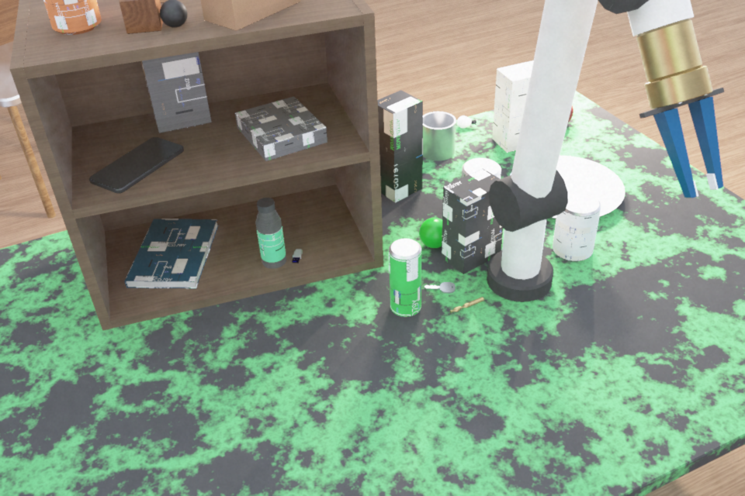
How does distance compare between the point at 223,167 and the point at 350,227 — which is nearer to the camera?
the point at 223,167

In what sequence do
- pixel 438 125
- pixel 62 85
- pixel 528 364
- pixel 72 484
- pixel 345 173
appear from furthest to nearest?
pixel 438 125 → pixel 345 173 → pixel 62 85 → pixel 528 364 → pixel 72 484

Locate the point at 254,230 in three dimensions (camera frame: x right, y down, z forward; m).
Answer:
(-0.228, -0.034, 1.499)

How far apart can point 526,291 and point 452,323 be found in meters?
0.139

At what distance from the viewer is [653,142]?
5.670 feet

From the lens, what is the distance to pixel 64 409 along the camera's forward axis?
46.68 inches

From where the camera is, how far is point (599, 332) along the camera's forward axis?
1.272m

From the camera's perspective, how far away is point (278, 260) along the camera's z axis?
1398 millimetres

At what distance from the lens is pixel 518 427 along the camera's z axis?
1.127 metres

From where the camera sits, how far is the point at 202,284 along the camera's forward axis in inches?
54.25

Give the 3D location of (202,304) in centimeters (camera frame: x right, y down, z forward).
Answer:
(-29.6, 9.8, 135.1)

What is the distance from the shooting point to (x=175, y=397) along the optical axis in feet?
3.927

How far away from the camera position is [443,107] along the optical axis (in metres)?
3.207

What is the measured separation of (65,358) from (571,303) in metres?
0.854

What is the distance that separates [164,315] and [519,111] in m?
0.857

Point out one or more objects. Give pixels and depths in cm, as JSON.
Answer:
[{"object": "phone", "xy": [136, 165], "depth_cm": 124.6}, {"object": "ball", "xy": [431, 232], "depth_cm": 142.5}]

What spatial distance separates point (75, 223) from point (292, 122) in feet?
1.244

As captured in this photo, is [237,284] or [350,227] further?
[350,227]
